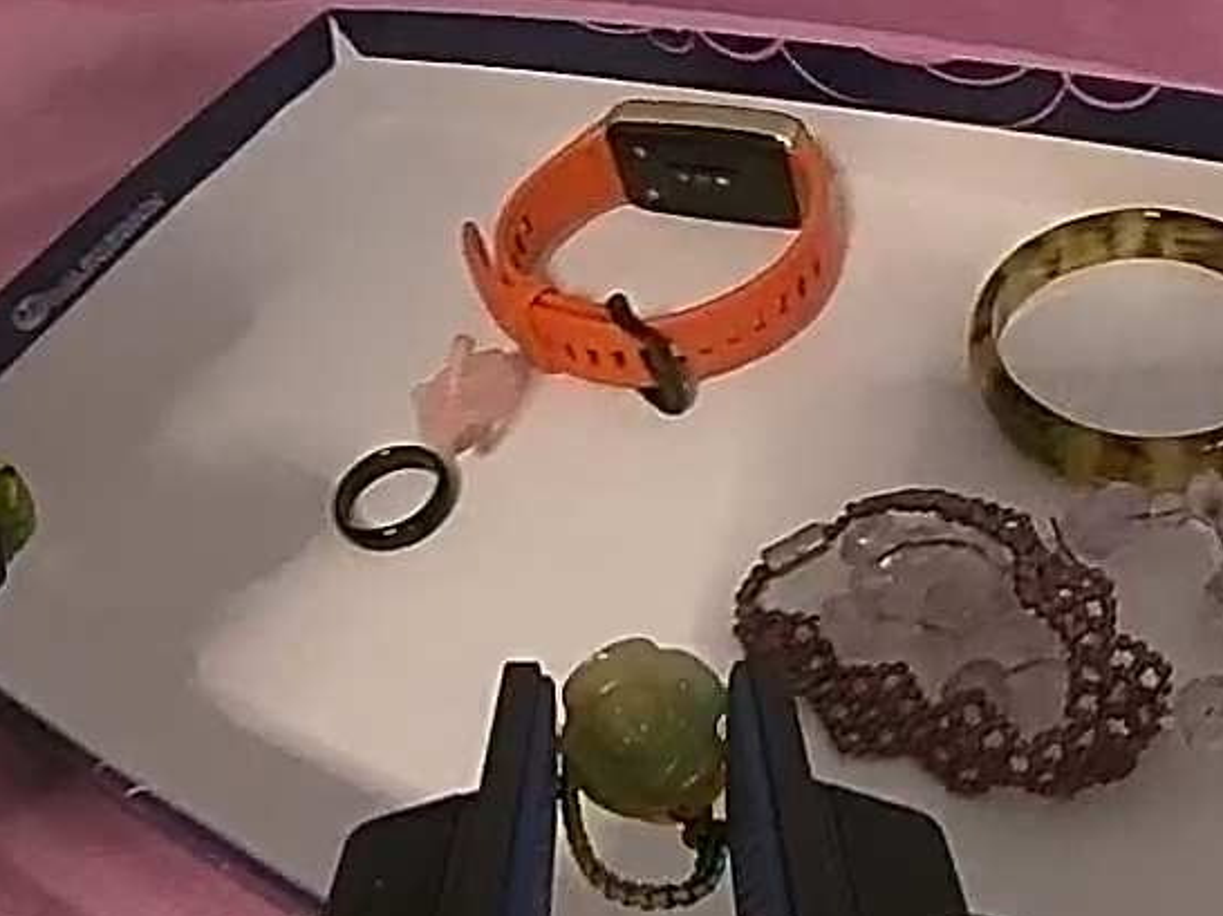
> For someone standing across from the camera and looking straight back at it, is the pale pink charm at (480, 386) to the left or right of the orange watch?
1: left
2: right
2
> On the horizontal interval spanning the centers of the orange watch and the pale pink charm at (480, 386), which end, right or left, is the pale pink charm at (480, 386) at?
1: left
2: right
1
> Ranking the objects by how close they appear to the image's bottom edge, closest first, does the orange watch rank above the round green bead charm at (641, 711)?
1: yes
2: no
2
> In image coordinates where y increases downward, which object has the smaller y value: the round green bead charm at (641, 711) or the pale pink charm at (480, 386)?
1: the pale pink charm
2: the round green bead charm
1
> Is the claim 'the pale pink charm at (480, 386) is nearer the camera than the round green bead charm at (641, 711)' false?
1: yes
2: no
1
